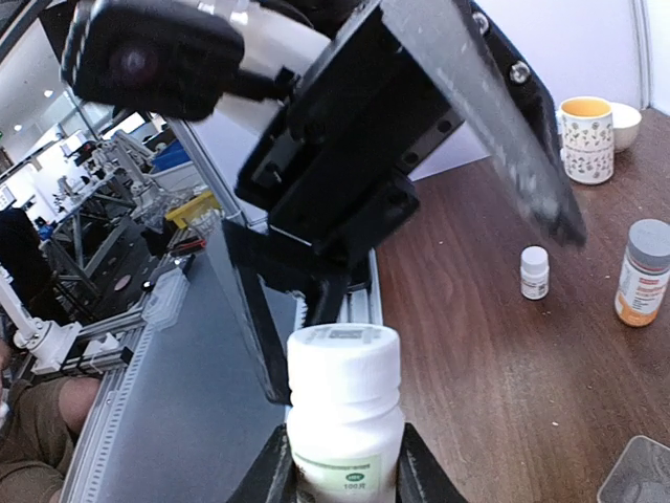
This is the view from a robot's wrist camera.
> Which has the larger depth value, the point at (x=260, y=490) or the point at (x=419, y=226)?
The point at (x=419, y=226).
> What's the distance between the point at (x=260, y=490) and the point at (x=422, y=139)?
125 millimeters.
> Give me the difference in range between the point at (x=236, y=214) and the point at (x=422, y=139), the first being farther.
645 millimeters.
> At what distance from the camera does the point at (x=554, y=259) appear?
401 millimeters.
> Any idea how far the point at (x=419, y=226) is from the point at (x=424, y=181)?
139 millimeters.
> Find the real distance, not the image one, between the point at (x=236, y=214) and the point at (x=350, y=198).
675 millimeters.
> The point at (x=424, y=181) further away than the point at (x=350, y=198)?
Yes.
